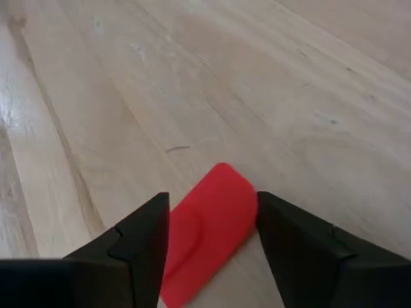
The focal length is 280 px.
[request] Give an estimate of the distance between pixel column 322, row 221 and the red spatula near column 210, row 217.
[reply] 3.9 centimeters
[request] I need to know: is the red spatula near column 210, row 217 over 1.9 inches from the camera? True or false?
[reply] true
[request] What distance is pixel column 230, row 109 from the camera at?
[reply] 11.6 centimeters
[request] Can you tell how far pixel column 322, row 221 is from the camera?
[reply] 7.9 centimeters
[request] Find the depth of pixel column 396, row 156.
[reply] 8.9 centimeters
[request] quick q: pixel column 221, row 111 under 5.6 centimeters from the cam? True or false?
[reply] false
